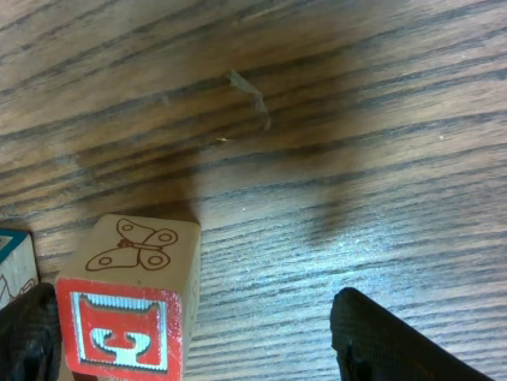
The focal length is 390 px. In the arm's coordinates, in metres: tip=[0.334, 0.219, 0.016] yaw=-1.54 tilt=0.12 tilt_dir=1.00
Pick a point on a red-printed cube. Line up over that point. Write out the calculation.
Red-printed cube: pixel (125, 315)
Going straight down, the gripper lands at: (207, 293)
Offset right in the image ≈ -0.017 m
Offset up in the image ≈ 0.004 m
Image right, in the arm's axes = (cos(yaw), sin(yaw)) = (cos(-1.54), sin(-1.54)) = (0.031, -1.000)
Image up, in the arm's axes = (-sin(yaw), cos(yaw)) = (1.000, 0.031)
Move = offset right × image right + offset up × image up = -0.017 × (0.031, -1.000) + 0.004 × (1.000, 0.031) = (0.003, 0.017) m
New position = tip + move = (0.334, 0.219) + (0.003, 0.017) = (0.337, 0.236) m
Length of the move = √(0.003² + 0.017²) = 0.017 m
Already lined up (within 0.02 m)? 0.017 < 0.02, so yes
